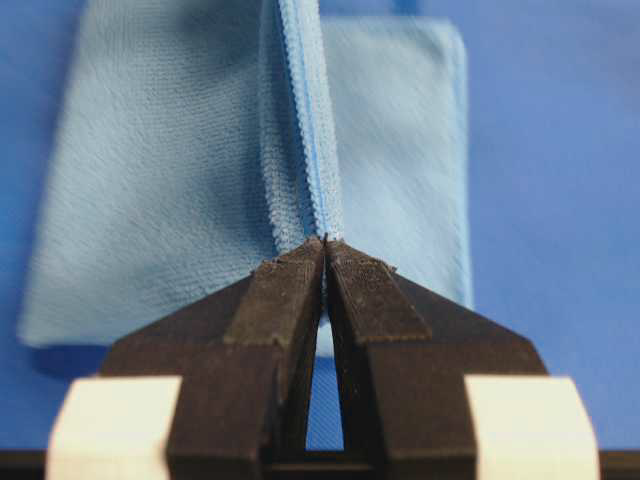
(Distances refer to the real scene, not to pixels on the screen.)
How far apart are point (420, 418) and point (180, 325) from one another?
0.132 feet

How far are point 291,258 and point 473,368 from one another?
0.196ft

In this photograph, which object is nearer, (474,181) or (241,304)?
(241,304)

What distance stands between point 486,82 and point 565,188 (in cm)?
5.6

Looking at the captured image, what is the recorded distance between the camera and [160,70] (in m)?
0.245

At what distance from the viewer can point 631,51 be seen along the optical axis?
28.9 cm

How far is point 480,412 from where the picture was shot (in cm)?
8.1

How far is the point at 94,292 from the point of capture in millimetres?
219

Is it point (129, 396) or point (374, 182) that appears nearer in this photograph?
point (129, 396)

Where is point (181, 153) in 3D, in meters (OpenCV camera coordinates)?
(-0.046, -0.030, 0.232)

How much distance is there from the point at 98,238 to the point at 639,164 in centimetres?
22.3

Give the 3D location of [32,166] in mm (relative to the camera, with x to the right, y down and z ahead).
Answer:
(-103, -26, 236)

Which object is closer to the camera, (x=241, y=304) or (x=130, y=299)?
(x=241, y=304)

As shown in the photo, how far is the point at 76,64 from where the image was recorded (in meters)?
0.249

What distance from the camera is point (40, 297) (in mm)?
221

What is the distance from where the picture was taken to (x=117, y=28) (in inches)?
9.85

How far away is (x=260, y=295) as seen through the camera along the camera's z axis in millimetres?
117
